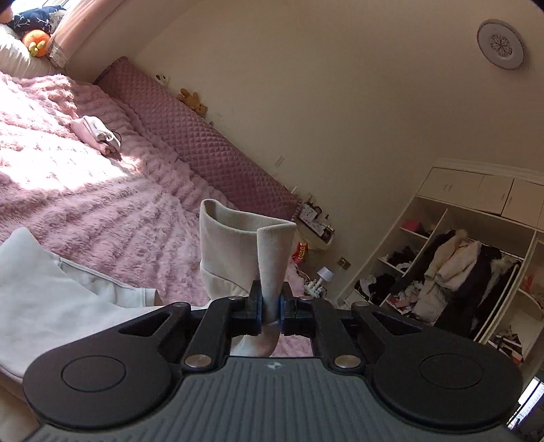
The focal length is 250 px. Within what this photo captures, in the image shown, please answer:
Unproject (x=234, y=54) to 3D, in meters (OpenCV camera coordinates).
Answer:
(-0.349, -1.536, 1.881)

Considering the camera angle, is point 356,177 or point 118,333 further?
point 356,177

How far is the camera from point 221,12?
1.71 metres

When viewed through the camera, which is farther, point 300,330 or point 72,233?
point 72,233

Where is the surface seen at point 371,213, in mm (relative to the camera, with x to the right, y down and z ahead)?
(1073, -141, 2646)

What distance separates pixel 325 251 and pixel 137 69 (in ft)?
7.58

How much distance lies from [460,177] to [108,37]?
3.52 metres

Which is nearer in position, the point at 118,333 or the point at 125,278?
the point at 118,333

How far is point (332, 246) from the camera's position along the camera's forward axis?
2606 millimetres

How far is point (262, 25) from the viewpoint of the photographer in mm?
1846

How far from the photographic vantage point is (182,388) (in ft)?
0.16

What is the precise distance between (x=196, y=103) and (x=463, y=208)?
2.71 meters

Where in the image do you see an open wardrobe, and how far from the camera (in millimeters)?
(476,265), 1663 millimeters

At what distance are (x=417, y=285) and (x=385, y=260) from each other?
0.59m

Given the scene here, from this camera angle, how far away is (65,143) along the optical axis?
625 mm

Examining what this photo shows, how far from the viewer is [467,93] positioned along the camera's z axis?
1.61m

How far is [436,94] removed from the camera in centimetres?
196.0

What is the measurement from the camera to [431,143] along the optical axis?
8.679 feet
